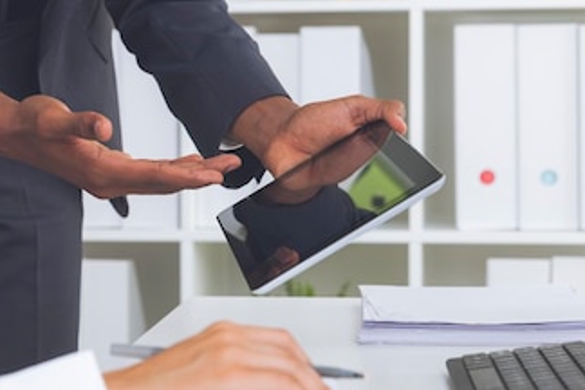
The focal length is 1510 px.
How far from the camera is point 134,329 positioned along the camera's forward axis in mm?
2713

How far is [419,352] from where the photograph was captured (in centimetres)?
130

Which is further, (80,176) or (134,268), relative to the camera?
(134,268)

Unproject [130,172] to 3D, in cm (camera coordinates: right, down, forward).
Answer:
(-15, -2, 143)

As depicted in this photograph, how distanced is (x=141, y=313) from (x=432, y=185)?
167 cm

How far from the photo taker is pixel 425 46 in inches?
113

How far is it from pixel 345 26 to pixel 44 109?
4.70ft

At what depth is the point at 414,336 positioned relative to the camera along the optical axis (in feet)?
4.43

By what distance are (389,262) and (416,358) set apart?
1653 mm

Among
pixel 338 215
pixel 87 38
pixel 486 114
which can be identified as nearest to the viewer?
pixel 338 215

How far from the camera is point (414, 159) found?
128 centimetres

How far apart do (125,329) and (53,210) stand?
94cm

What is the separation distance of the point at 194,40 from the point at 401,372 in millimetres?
689

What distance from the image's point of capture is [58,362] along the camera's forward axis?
0.88 metres

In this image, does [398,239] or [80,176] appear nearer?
[80,176]

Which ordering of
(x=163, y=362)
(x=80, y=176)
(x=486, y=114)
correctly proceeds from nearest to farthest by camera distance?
(x=163, y=362) < (x=80, y=176) < (x=486, y=114)

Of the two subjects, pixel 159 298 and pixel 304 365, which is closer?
pixel 304 365

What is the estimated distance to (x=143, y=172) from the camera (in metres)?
1.41

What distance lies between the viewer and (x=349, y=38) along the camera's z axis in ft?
8.45

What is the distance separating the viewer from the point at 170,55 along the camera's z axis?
1.80 meters

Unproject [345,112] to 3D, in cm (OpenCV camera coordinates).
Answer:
(5, -8, 149)

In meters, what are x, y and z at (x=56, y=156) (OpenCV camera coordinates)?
(-0.23, -0.04, 1.47)

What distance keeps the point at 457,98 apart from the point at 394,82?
0.30m
